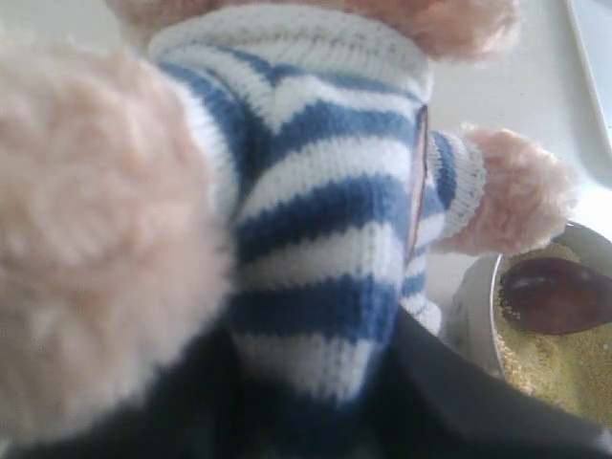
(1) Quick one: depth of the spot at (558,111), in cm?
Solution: About 42.2 centimetres.
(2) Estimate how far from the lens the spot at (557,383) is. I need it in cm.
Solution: About 24.3 centimetres.
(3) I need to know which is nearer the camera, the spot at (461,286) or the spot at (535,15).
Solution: The spot at (461,286).
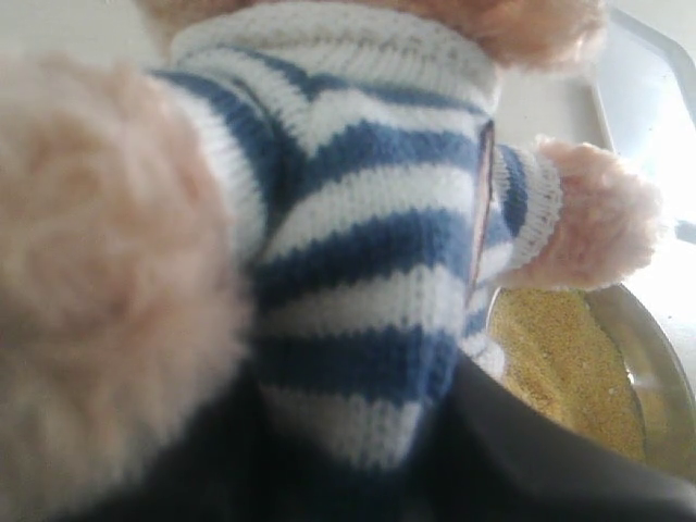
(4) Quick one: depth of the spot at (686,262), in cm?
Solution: About 44.4 centimetres.
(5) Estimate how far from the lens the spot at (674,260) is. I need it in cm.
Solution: About 43.7 centimetres.
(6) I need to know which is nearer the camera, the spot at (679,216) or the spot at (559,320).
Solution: The spot at (559,320).
